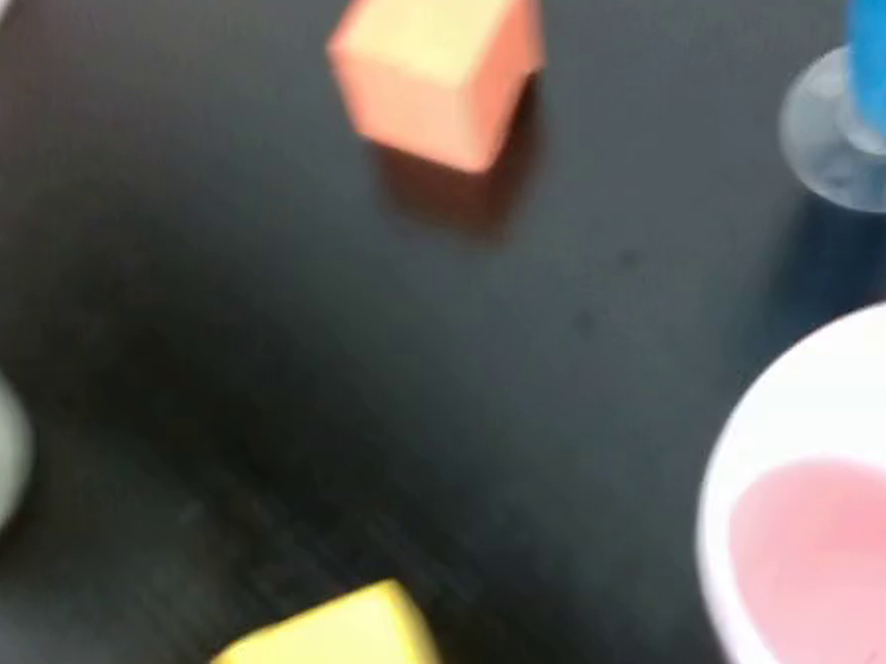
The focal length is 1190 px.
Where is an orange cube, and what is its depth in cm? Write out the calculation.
Position in the image: (435, 54)
Opposite edges: (335, 73), (530, 73)
Span in the image = 530 - 335 = 195 px
True span ~ 5.6 cm
Depth = focal length * true span / span in the image = 1190 * 5.6 / 195 = 34.2 cm
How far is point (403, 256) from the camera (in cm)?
33.2
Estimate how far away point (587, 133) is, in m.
0.34
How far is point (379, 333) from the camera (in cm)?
32.4
